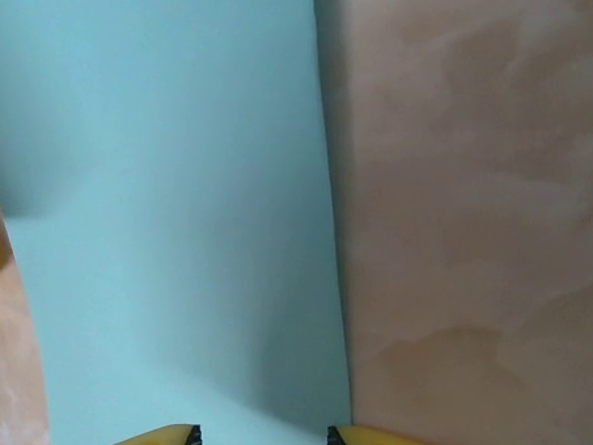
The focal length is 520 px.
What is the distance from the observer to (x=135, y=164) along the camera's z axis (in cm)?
10.5

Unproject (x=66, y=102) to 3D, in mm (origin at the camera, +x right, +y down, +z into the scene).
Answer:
(-52, -27, 115)

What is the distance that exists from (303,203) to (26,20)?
0.271 ft

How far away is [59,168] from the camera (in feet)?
0.397

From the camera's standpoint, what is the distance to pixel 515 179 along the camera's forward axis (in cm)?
6.9

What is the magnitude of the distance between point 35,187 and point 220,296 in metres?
0.064

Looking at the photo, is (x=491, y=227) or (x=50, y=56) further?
(x=50, y=56)

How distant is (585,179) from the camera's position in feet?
0.211

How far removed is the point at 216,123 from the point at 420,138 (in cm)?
3.7

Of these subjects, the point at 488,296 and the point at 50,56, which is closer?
the point at 488,296

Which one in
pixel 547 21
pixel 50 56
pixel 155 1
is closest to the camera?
pixel 547 21

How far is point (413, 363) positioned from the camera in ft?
0.265

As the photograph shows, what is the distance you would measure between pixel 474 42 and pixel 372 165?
0.021 metres

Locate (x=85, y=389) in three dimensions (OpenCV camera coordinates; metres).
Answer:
(-0.057, 0.045, 0.134)

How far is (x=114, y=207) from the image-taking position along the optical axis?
0.112 meters

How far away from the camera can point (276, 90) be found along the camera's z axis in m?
0.084

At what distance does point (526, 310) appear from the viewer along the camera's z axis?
7.0cm

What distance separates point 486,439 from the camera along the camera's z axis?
0.251ft

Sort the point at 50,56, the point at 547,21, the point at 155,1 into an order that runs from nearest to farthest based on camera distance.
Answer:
1. the point at 547,21
2. the point at 155,1
3. the point at 50,56

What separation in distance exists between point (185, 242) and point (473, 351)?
0.186 feet

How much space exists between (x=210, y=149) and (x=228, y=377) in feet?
0.150

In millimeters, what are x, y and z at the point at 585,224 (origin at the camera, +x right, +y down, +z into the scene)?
(35, 0, 65)

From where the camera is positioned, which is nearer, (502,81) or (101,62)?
(502,81)
